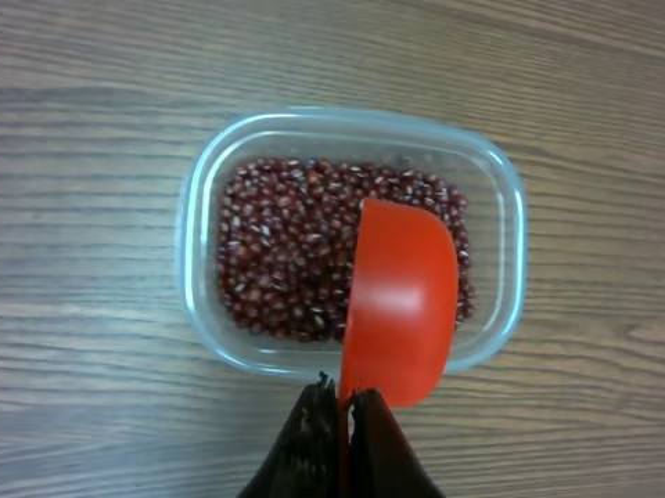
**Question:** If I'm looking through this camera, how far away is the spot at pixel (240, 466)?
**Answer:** 256 millimetres.

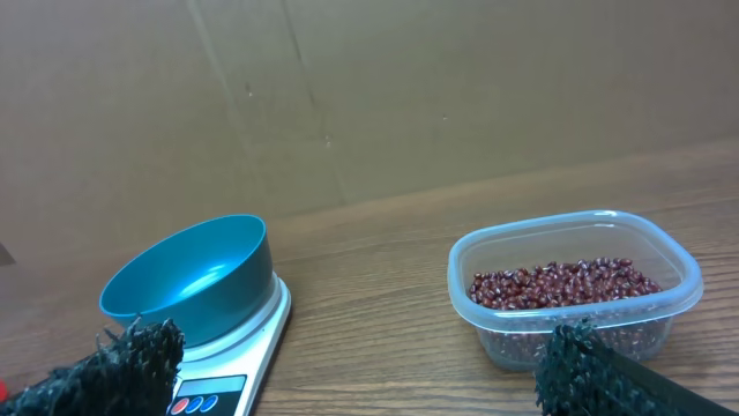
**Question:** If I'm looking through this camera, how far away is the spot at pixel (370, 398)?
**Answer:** 299 millimetres.

